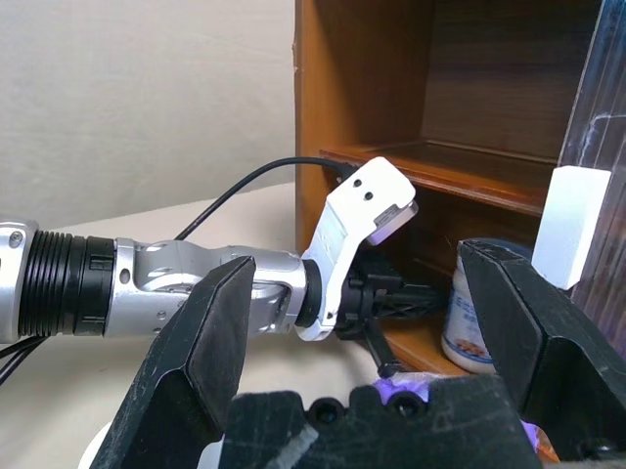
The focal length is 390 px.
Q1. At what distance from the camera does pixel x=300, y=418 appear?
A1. About 6.0 centimetres

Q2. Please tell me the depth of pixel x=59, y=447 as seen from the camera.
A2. About 21.8 centimetres

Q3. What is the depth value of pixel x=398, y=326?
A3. About 32.4 centimetres

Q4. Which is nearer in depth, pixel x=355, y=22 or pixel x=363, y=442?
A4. Pixel x=363, y=442

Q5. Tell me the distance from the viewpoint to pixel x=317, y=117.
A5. About 32.8 centimetres

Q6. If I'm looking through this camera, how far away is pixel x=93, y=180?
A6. About 83.2 centimetres

